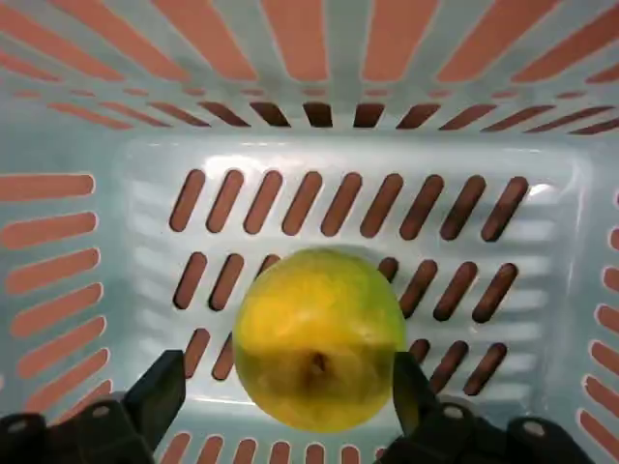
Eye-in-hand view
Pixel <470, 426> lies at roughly 92 millimetres from the camera.
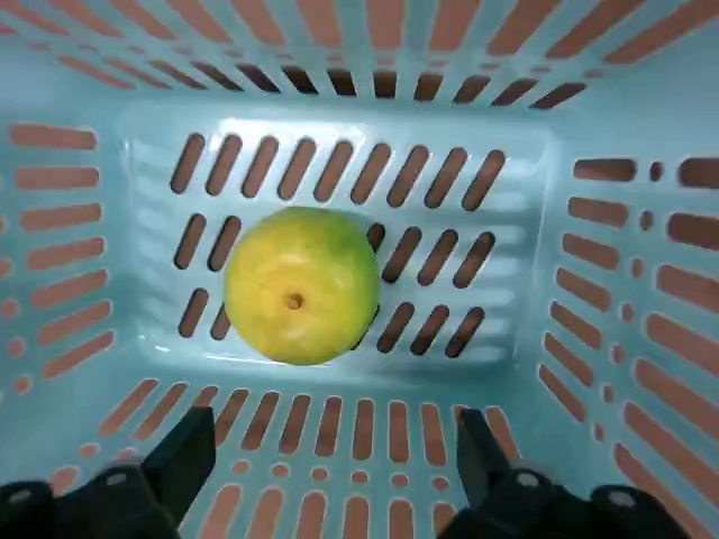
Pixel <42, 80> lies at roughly 192 millimetres from the camera.
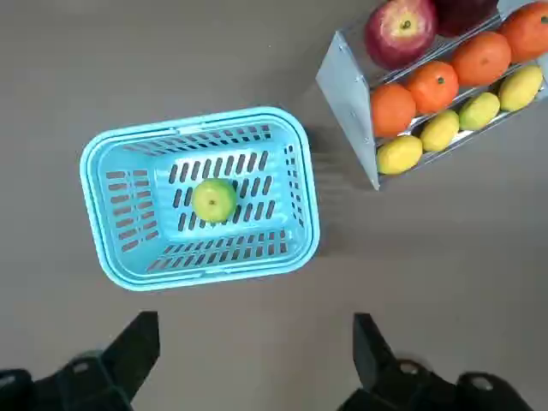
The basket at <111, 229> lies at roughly 494 millimetres from the camera.
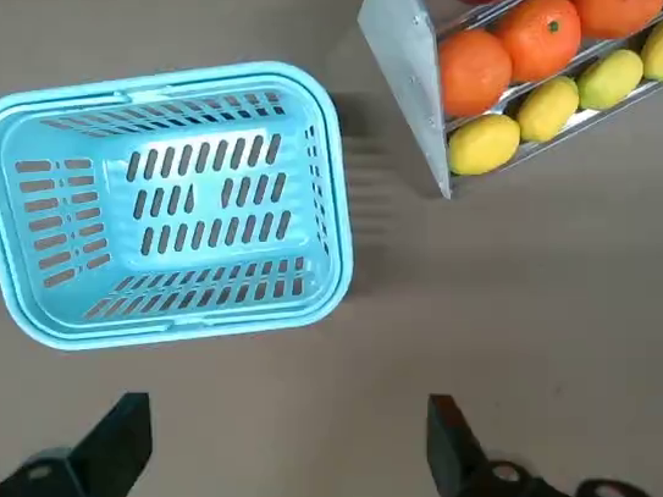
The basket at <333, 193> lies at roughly 415 millimetres from the camera.
